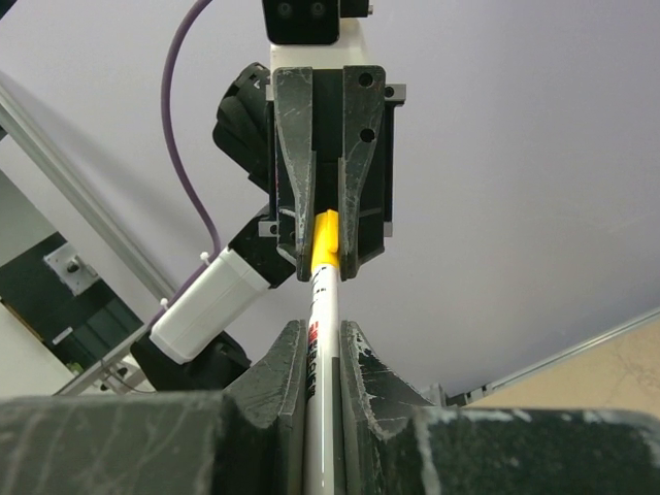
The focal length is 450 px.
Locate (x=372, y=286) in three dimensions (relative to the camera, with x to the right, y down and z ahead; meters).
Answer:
(0.073, 0.066, 0.769)

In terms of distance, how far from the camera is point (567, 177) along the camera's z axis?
65.3 cm

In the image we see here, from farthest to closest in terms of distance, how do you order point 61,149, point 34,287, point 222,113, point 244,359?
point 34,287 > point 61,149 > point 244,359 > point 222,113

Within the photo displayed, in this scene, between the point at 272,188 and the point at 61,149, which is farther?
the point at 61,149

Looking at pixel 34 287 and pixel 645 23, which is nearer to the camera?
pixel 645 23

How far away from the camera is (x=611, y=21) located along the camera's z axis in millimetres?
571

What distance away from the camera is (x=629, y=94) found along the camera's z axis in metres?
0.599

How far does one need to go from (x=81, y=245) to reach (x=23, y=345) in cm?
227.7

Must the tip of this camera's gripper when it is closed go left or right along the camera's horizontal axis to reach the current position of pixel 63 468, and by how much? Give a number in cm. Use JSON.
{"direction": "left", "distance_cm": 1.7}

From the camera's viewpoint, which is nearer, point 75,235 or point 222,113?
point 222,113

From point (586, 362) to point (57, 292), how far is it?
3.867 ft

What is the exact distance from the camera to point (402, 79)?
0.635 metres

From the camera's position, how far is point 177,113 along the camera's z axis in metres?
0.701

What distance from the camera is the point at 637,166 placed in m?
0.633

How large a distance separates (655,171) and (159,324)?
2.269 ft

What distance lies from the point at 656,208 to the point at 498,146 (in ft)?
0.822

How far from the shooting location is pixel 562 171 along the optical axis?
0.651m

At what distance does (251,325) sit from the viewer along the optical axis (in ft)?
2.716

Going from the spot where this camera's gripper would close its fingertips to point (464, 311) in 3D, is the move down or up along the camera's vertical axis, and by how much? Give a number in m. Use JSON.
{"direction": "down", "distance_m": 0.082}

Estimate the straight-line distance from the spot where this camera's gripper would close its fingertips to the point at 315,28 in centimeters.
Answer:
18.3

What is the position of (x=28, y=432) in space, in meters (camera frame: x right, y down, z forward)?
(-0.022, 0.013, 0.032)

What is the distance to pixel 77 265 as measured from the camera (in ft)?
3.831

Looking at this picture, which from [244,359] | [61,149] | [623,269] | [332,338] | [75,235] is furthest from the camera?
[75,235]

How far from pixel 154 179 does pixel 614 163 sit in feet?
2.321

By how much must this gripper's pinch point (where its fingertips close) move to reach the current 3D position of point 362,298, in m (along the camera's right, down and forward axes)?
(0.058, 0.061, 0.632)

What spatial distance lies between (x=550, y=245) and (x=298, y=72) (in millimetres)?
589

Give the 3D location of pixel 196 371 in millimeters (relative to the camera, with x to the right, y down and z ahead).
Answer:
(-152, 141, 505)
